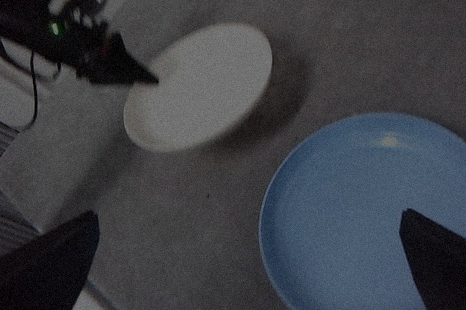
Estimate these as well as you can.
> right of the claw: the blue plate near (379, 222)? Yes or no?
Yes
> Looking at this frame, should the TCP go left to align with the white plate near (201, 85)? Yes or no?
Yes
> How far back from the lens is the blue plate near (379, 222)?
Around 35.6 centimeters
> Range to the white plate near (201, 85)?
Around 53.1 centimeters
